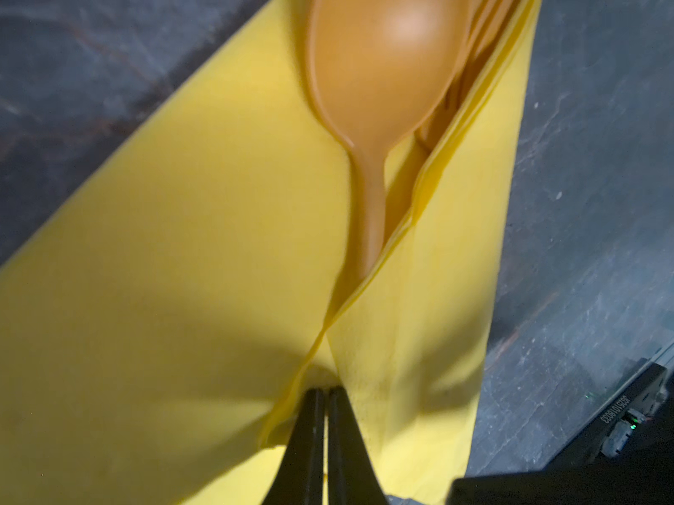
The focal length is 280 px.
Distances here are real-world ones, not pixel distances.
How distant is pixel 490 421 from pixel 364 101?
184 millimetres

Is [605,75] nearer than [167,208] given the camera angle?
No

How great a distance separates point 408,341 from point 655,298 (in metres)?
0.297

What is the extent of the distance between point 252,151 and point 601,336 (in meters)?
0.279

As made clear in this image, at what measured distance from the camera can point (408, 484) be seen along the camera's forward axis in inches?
5.13

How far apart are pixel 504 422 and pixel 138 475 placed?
0.194 metres

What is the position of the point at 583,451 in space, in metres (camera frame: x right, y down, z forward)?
(0.216, 0.164, 0.265)

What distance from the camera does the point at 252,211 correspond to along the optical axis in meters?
0.067

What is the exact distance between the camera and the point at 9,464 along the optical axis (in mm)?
59

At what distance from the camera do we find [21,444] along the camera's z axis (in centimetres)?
5.9

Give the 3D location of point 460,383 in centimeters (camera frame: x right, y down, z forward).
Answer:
(5.4, 5.4, 13.0)

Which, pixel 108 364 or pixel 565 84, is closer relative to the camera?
pixel 108 364

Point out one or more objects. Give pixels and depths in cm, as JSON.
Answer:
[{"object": "spoon", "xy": [382, 79], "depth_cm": 6.8}, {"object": "paper napkin", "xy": [134, 284], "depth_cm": 6.0}]

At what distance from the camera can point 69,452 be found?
64 mm

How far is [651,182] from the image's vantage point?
0.185 m

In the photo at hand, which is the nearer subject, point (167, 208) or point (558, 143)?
point (167, 208)

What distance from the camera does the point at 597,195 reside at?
154 millimetres

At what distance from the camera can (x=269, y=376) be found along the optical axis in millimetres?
84
